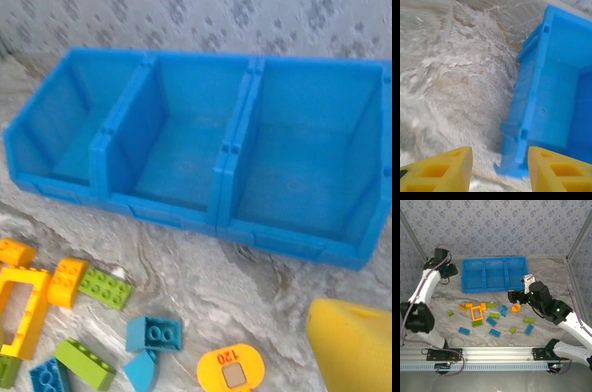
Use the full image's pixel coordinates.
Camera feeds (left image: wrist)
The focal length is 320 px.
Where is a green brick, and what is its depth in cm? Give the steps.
Location: (105, 287)
Edges: (99, 300), (110, 275)
Span in pixels = √((110 − 99)² + (300 − 275)²) = 27 px
Physical span ≈ 3.3 cm
Depth = focal length × physical span / span in pixels = 320 × 3.3 / 27 = 39.1 cm
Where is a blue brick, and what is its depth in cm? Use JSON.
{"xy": [153, 334], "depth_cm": 33.9}
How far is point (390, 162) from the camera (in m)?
0.299
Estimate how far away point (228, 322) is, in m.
0.351
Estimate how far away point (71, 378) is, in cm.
34.8
